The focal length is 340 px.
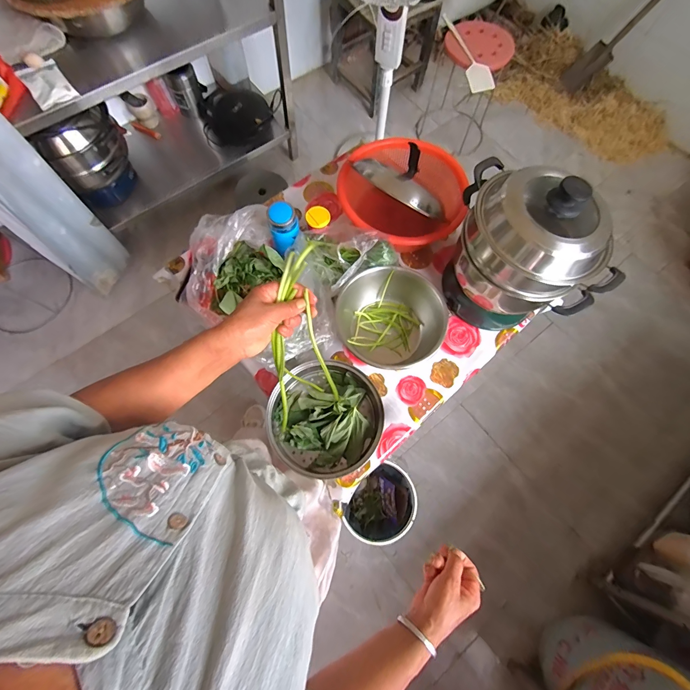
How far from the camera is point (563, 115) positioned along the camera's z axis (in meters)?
2.01

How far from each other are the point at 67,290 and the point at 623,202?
286.7cm

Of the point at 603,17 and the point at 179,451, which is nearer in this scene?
the point at 179,451

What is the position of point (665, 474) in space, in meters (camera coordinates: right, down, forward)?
(1.191, 0.482, 1.273)

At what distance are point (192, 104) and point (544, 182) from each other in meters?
1.84

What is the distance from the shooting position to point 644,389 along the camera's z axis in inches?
56.89

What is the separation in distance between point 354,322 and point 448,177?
619 mm

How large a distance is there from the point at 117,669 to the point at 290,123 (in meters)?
2.09

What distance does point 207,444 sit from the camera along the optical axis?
1.150 feet

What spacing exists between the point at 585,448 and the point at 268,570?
1.48 metres

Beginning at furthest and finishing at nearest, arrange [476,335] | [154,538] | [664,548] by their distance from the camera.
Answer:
[664,548]
[476,335]
[154,538]

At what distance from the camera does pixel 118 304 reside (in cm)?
167.7

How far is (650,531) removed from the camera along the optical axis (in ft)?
3.89

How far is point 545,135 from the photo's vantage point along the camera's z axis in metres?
2.02

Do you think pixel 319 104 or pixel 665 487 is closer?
pixel 665 487

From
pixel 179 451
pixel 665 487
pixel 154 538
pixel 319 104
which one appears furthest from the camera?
pixel 319 104

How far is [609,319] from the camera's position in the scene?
158.8 centimetres

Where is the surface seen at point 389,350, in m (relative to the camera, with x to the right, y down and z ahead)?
(0.122, 0.014, 0.940)

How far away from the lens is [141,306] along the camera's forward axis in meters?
1.67

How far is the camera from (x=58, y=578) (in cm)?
18.9

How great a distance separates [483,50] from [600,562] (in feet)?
7.03

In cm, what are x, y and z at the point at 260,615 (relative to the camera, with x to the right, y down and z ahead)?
(-6.3, 20.3, 25.7)

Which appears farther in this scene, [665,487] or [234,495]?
[665,487]
